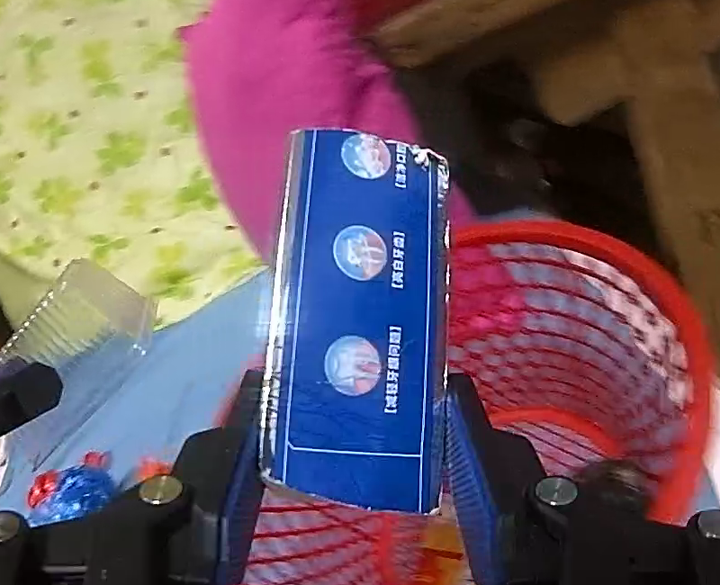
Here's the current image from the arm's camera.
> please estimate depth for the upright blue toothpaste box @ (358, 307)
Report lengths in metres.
0.114 metres
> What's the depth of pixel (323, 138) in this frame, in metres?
0.119 metres
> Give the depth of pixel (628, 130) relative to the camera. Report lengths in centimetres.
48.1 centimetres
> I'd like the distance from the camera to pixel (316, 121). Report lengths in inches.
14.3 inches
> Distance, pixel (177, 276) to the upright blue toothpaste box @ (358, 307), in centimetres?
104.8 centimetres
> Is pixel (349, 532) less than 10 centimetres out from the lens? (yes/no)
No
